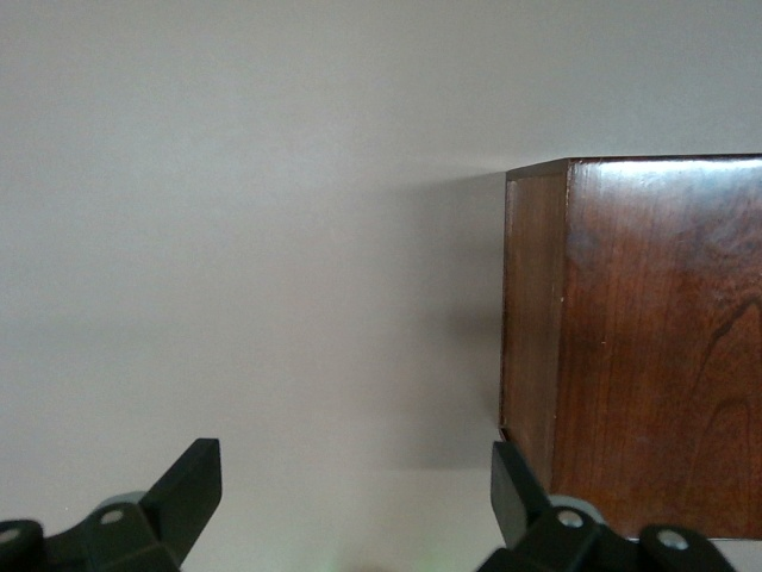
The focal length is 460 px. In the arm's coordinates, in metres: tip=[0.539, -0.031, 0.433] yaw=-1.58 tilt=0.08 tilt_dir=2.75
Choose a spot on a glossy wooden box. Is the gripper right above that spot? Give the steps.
Glossy wooden box: pixel (631, 398)
Going straight down, the gripper lands at: (387, 284)
Offset right in the picture ≈ 0.216 m
Offset up in the picture ≈ -0.071 m
Picture right, in the arm's axes = (cos(yaw), sin(yaw)) = (cos(-1.58), sin(-1.58)) = (-0.009, -1.000)
Picture up, in the arm's axes = (-sin(yaw), cos(yaw)) = (1.000, -0.009)
Move = offset right · picture right + offset up · picture up = 0.216 · (-0.009, -1.000) + (-0.071) · (1.000, -0.009) = (-0.073, -0.215) m
New position = tip + move = (0.539, -0.031) + (-0.073, -0.215) = (0.466, -0.246) m
Distance to move = √((-0.073)² + (-0.215)²) = 0.227 m
Lined up (within 0.02 m)? 0.227 ≥ 0.02, so no
